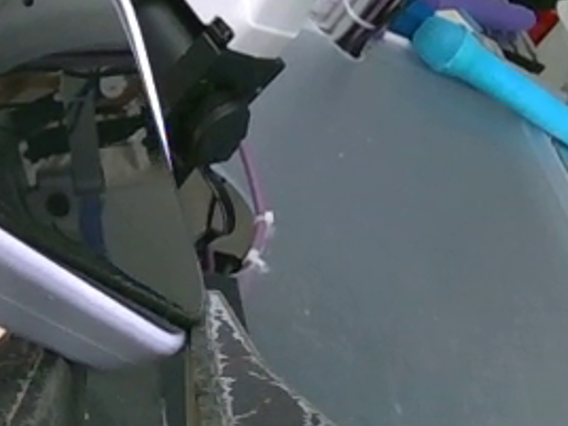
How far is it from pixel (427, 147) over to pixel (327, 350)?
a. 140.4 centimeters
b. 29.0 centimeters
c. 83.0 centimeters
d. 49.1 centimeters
b
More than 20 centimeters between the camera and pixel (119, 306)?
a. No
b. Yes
a
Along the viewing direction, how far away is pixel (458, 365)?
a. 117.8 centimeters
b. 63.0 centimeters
b
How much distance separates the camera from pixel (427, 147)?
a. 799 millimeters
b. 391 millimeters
a
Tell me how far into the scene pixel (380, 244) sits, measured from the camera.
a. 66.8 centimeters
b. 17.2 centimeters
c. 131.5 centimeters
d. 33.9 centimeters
a
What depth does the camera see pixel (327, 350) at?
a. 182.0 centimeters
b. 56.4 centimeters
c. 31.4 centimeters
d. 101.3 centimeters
b
